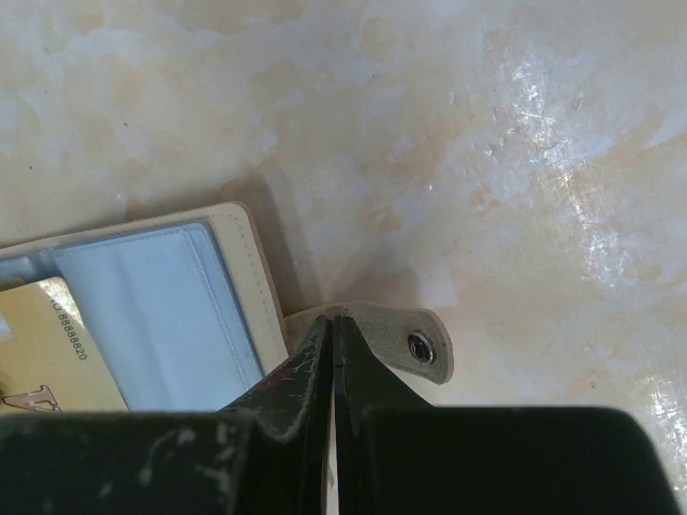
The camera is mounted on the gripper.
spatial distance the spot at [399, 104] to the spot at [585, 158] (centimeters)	5
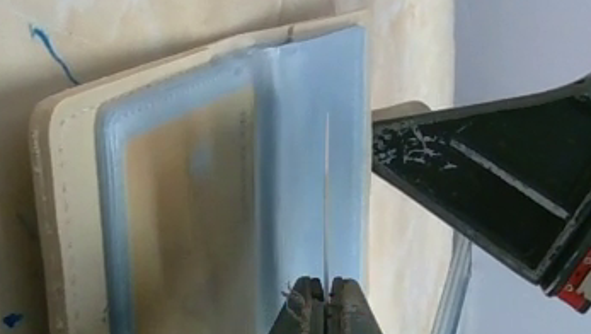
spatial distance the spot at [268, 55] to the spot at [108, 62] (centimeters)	5
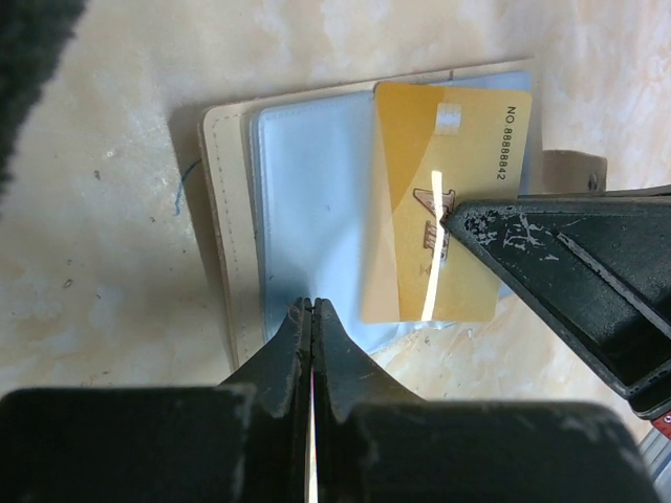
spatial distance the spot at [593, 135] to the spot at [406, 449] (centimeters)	27
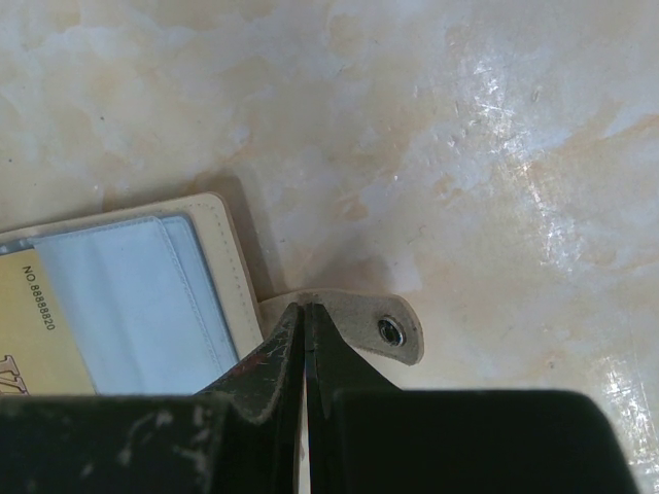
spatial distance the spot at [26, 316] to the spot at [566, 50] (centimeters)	19
